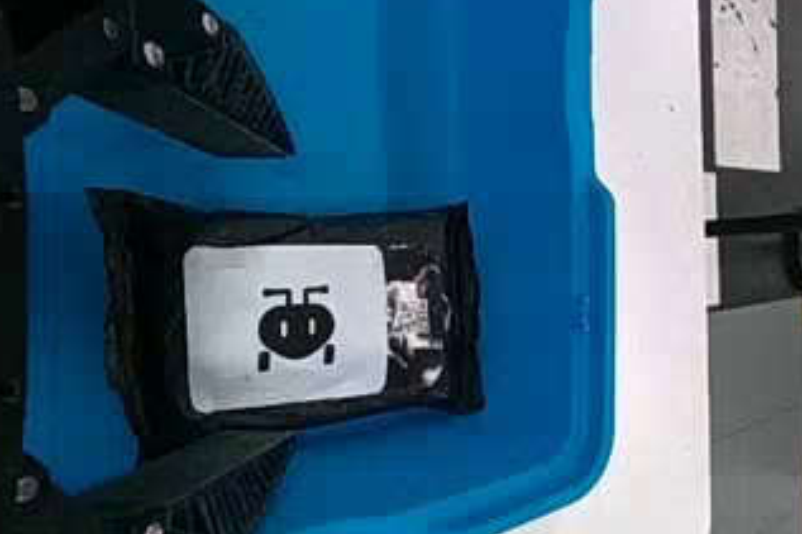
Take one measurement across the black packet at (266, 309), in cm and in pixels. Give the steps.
Actual span ≈ 12.9 cm
Edges: (108, 326), (477, 288)
Span in pixels = √((477 - 108)² + (326 - 288)²) = 371 px
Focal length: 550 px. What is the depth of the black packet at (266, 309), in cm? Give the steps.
Depth = focal length × actual span / span in pixels = 550 × 12.9 / 371 = 19.1 cm
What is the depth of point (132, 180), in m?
0.18
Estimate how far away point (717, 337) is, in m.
1.69
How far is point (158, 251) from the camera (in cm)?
16.6
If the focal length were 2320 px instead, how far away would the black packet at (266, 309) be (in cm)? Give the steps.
Depth = focal length × actual span / span in pixels = 2320 × 12.9 / 371 = 80.7 cm
